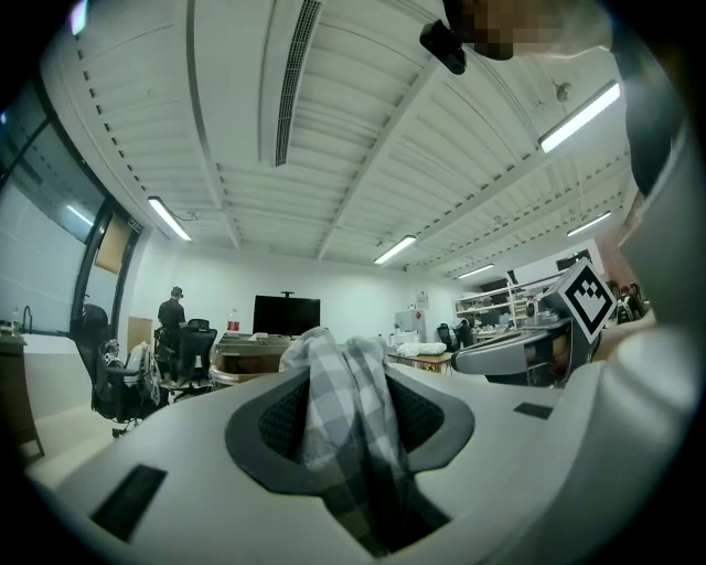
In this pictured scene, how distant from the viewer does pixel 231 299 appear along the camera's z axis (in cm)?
285.8

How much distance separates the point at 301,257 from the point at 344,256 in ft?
3.467

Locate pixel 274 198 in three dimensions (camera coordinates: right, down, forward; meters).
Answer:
(-1.139, -1.216, 2.168)

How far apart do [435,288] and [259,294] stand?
5.099m

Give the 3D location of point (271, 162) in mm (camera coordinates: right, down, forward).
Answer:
(-747, -1107, 1278)

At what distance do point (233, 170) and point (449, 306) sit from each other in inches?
258.54

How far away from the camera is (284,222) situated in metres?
2.770

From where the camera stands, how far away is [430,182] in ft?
6.403

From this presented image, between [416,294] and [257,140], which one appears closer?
[257,140]

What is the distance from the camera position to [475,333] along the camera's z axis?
11.722ft

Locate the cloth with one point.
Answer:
(343, 409)

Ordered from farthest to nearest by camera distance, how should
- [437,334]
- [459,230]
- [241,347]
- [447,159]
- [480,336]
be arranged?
1. [437,334]
2. [480,336]
3. [459,230]
4. [447,159]
5. [241,347]

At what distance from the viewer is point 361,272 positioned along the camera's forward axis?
14.015ft

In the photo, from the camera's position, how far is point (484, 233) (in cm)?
314.4

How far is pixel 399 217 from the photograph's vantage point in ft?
9.059

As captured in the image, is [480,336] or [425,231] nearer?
[425,231]

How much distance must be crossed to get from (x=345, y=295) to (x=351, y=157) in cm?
287.8

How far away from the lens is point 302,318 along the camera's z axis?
3.050 metres
